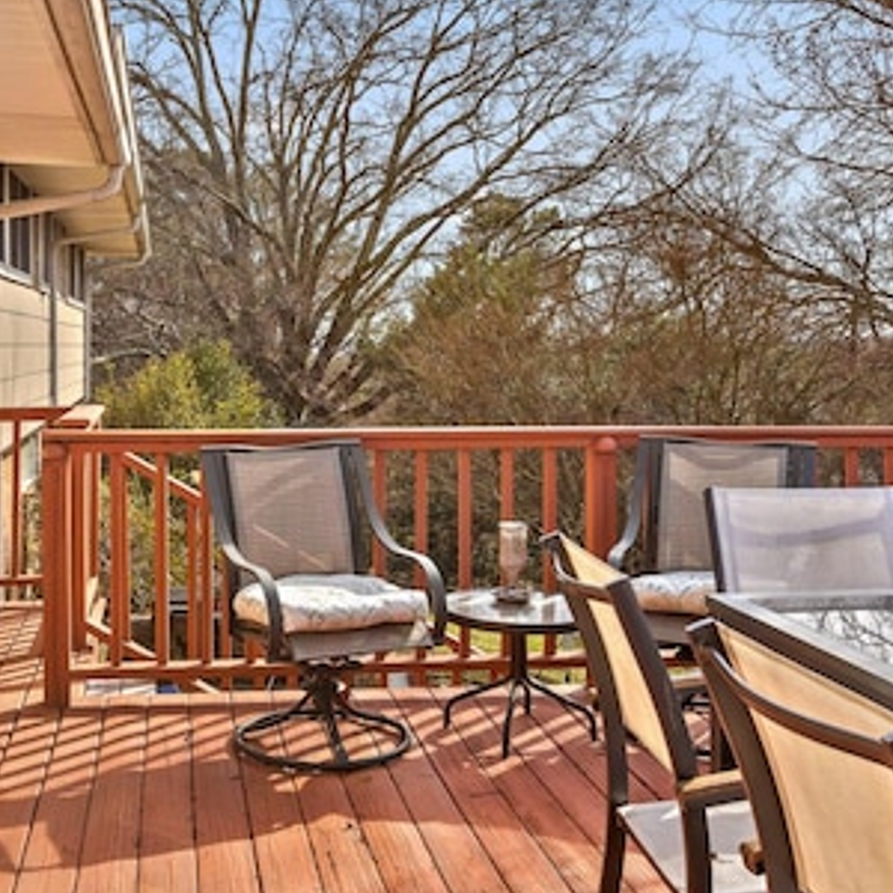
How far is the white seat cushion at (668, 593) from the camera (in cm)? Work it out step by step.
Opposite edges: (632, 588), (715, 588)
Actual span ≈ 26.2 cm
Span in the image = 715 − 632 = 83 px
Focal length ≈ 1250 px
Distance = focal length × actual span / span in the image = 1250 × 26.2 / 83 = 394.6 cm
